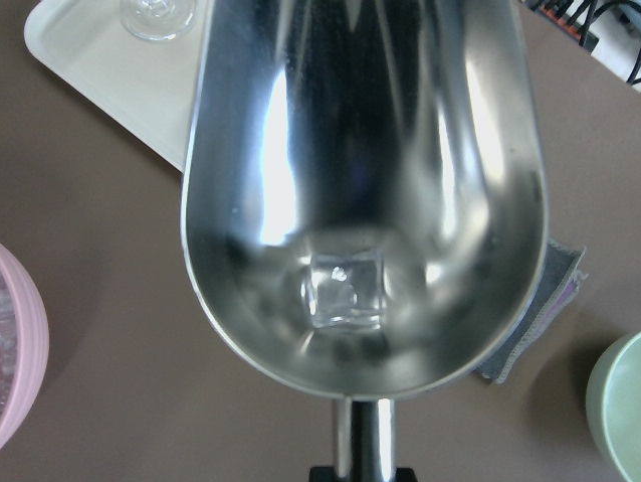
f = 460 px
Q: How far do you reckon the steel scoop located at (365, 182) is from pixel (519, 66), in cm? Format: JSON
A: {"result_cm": 6.1}
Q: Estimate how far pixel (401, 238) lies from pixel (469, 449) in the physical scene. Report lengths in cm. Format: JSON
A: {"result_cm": 28.3}
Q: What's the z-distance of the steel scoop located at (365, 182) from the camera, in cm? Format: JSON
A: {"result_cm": 15.5}
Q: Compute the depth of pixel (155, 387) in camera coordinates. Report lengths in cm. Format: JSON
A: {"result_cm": 36.4}
